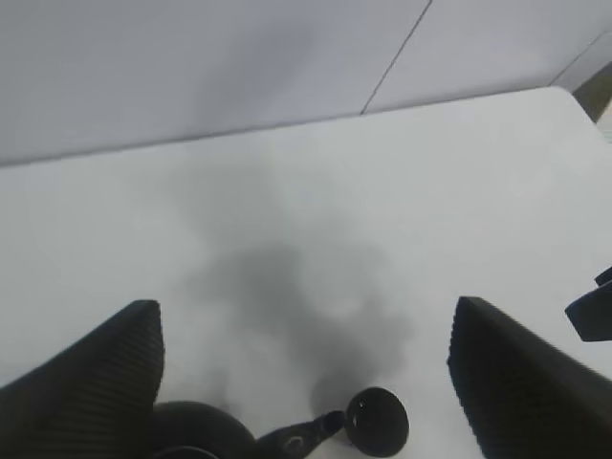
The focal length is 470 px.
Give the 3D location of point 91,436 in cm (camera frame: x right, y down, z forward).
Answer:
(-3.7, 4.0, 8.4)

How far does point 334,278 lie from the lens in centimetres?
48.7

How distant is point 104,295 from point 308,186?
9.52 inches

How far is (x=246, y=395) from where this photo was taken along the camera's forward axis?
0.404m

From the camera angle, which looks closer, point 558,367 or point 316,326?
point 558,367

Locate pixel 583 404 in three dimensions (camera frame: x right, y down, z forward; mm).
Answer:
(42, 29, 72)

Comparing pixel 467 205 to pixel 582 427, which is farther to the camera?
pixel 467 205

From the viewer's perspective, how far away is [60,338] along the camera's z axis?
38.9cm

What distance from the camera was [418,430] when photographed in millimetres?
426

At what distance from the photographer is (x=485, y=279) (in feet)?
1.746

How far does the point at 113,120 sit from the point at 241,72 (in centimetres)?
13.4

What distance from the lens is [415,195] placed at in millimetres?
579

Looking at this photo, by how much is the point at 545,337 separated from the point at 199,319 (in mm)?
362

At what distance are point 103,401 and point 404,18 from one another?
0.498 metres

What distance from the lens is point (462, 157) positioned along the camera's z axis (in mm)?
639

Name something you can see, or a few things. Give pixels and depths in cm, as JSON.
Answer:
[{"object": "teacup", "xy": [378, 421], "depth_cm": 39.9}, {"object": "kettle", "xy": [191, 430], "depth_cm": 30.7}]

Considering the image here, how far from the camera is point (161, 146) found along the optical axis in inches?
20.12

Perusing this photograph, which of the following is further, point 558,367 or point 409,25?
point 409,25
